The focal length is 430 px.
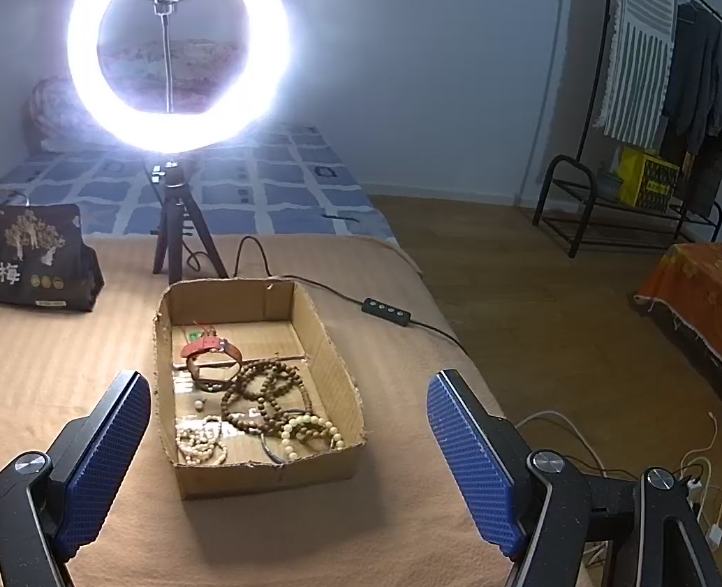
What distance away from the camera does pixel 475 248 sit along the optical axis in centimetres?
164.5

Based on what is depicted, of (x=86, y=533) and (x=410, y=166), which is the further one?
(x=410, y=166)

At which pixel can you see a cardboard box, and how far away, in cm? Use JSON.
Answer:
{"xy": [270, 477], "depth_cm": 32.4}

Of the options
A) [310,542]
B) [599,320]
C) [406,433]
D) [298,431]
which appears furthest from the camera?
[599,320]

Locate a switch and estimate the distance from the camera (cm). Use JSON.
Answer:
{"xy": [385, 310], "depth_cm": 59.7}

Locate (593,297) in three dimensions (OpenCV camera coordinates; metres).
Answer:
(0.890, 0.031, 1.464)

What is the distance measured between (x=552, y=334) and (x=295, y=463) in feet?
3.665

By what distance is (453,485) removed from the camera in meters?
0.388

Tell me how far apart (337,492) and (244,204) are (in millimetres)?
679

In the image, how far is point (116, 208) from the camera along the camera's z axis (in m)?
0.767

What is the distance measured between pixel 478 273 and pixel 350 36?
1050 mm

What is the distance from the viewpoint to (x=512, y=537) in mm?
72

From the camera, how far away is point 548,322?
1283 mm

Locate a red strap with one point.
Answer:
(211, 352)

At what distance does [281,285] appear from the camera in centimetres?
52.6

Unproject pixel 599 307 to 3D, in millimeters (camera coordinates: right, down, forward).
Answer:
(883, 66, 1410)

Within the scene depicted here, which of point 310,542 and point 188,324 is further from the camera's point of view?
point 188,324

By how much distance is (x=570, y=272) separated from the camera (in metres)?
1.616

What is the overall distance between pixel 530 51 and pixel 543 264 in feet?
3.380

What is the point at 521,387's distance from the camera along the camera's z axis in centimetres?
102.0
